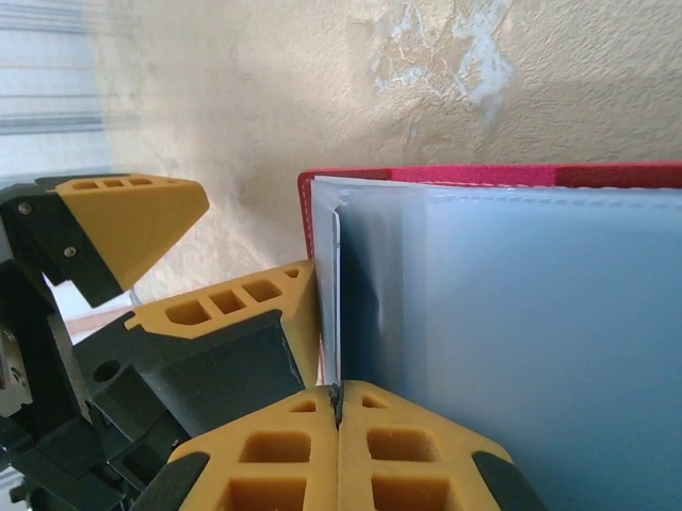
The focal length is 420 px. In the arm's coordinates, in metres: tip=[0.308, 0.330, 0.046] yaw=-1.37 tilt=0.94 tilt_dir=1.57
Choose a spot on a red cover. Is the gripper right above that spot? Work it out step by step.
Red cover: at (480, 176)
Spot straight below the gripper: (404, 374)
Offset right in the picture ≈ 0.011 m
Offset up in the picture ≈ 0.050 m
Picture right, in the arm's axes = (cos(yaw), sin(yaw)) = (cos(-1.37), sin(-1.37)) = (0.199, -0.980)
Picture up, in the arm's axes = (-sin(yaw), cos(yaw)) = (0.980, 0.199)
Move = offset right * picture right + offset up * picture up = 0.011 * (0.199, -0.980) + 0.050 * (0.980, 0.199) = (0.051, -0.001) m
Goal = tip + move = (0.308, 0.330) + (0.051, -0.001) = (0.359, 0.329) m
Distance to move = sqrt(0.051^2 + (-0.001)^2) = 0.051 m
Lined up (within 0.02 m)? 0.051 >= 0.02, so no
